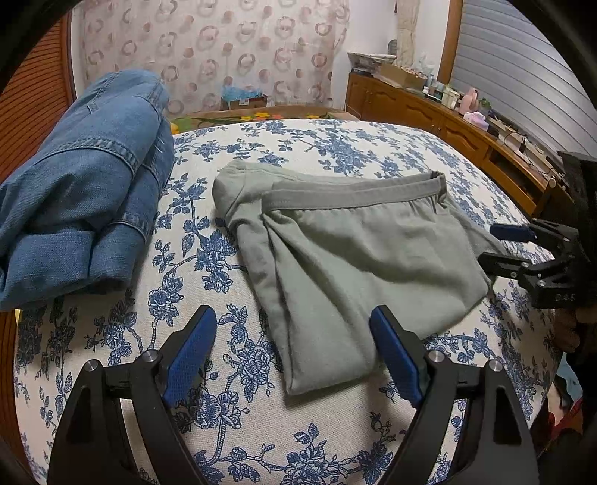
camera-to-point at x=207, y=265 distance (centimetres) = 14
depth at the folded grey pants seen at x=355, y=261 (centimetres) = 13
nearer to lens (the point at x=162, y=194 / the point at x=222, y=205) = point at x=222, y=205
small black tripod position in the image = no small black tripod in view
